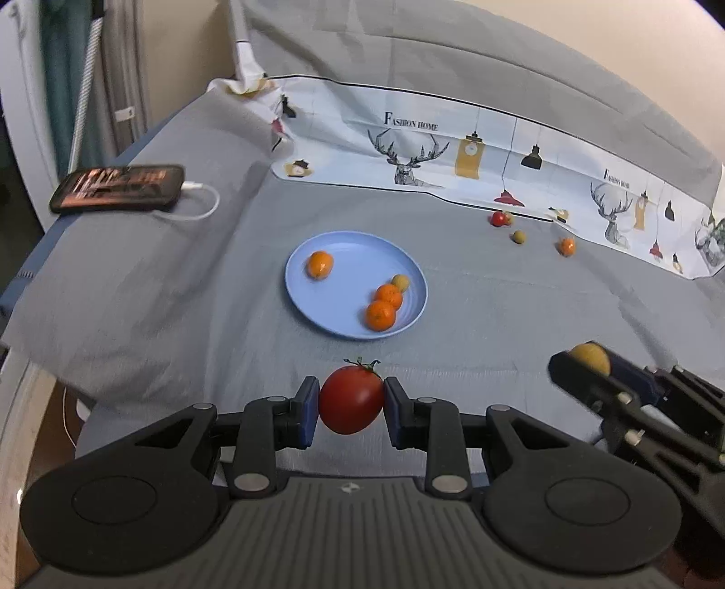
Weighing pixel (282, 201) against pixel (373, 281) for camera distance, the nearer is pixel (373, 281).
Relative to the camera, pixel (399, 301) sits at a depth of 0.440 m.
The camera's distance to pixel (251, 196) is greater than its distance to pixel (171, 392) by 0.244 m.
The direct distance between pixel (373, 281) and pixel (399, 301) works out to 0.055 m.
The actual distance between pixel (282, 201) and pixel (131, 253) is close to 0.349 m.
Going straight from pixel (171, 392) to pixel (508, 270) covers 0.544 m.
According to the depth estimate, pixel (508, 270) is 0.552 m from the camera.
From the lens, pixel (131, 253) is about 0.260 m away.
